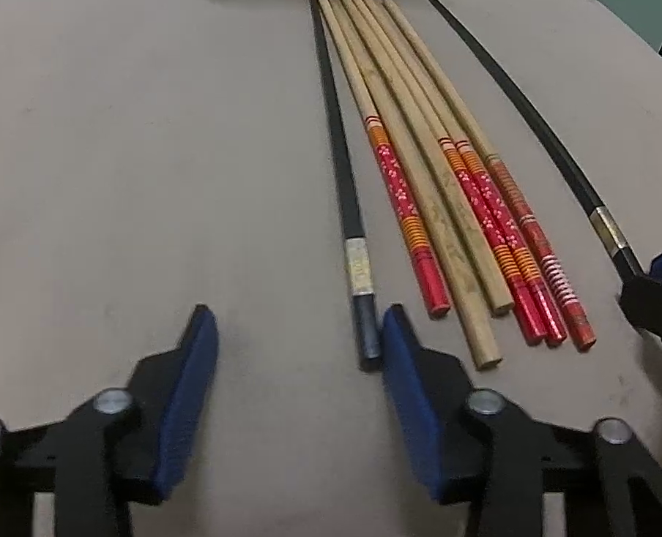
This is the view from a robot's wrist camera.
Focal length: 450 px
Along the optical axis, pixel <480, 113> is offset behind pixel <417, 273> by 0.05 m.
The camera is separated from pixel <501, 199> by 0.16 m.
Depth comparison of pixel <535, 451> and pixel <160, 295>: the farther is pixel <160, 295>.
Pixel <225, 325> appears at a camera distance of 0.12 m.
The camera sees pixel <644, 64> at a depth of 0.24 m.
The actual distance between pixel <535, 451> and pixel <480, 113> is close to 0.16 m.
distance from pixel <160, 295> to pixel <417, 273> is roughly 0.08 m
